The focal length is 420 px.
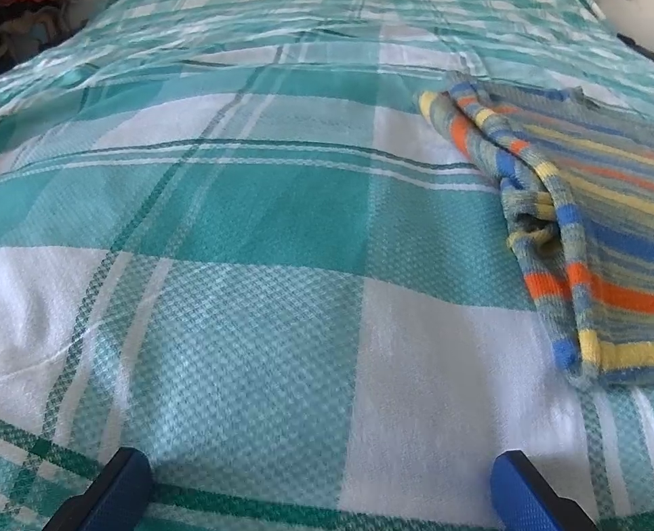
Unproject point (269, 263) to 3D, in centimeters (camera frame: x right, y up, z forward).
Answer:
(-1.9, 0.1, 13.5)

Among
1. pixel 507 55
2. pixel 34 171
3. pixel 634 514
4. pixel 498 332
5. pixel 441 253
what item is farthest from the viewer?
pixel 507 55

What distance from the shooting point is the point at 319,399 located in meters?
0.098

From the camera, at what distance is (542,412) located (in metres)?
0.095

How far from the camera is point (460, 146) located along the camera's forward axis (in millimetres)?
201

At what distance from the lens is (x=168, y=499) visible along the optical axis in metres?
0.079

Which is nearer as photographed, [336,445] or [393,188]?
[336,445]

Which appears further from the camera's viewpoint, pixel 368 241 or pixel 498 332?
pixel 368 241

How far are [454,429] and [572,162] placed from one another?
0.175 metres

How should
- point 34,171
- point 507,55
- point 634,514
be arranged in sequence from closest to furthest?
point 634,514 < point 34,171 < point 507,55

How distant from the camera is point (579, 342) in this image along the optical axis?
110 millimetres

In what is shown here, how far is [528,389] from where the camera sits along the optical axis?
101mm

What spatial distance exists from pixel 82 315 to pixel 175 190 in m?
0.074

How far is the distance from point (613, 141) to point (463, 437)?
25.5 centimetres

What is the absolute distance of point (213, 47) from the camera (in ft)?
1.388

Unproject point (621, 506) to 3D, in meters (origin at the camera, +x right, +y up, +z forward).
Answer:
(0.076, -0.056, 0.072)

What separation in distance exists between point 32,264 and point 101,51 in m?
0.667

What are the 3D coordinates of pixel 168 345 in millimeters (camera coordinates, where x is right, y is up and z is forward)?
(-44, -21, 109)

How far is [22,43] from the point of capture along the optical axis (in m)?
1.345

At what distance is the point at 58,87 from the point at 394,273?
1.671 ft

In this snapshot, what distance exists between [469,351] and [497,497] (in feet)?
0.139

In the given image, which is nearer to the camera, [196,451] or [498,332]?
[196,451]

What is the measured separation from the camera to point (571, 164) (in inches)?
7.58
